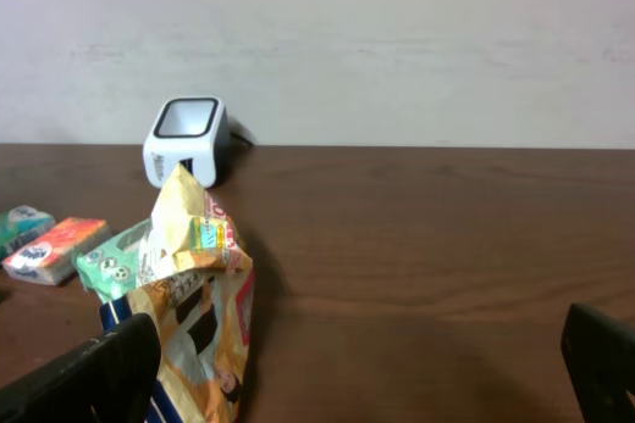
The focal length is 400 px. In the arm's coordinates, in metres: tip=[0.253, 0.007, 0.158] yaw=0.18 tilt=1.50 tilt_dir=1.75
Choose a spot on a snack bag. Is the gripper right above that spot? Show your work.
Snack bag: pixel (192, 313)
Spot straight below the gripper: below the picture
Error right in the picture ≈ -0.094 m
Error up in the picture ≈ 0.099 m
Picture right, in the arm's axes = (cos(yaw), sin(yaw)) = (cos(0.18), sin(0.18)) = (0.984, 0.179)
Picture up, in the arm's axes = (-sin(yaw), cos(yaw)) = (-0.179, 0.984)
Move = error right * picture right + error up * picture up = -0.094 * (0.984, 0.179) + 0.099 * (-0.179, 0.984) = (-0.110, 0.081) m
Target = tip + move = (0.253, 0.007) + (-0.110, 0.081) = (0.143, 0.088) m
Length of the move = sqrt((-0.110)^2 + 0.081^2) = 0.137 m
Lined up (within 0.02 m)? 0.137 >= 0.02, so no
